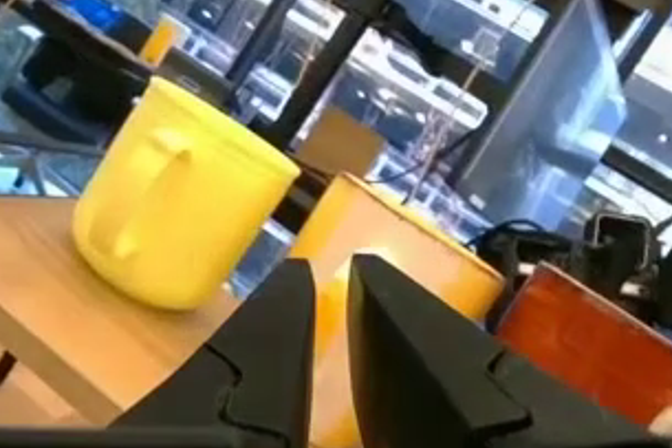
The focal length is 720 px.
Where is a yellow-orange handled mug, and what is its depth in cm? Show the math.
Pixel: (190, 182)
Edge pixels: (122, 291), (230, 117)
Apparent size = √((230 − 122)² + (291 − 117)²) = 205 px
Physical size ≈ 9.1 cm
Depth = focal length × physical size ÷ apparent size = 720 × 9.1 ÷ 205 = 32.0 cm
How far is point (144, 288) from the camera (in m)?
0.32
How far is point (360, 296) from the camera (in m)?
0.09
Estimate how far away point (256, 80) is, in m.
3.57
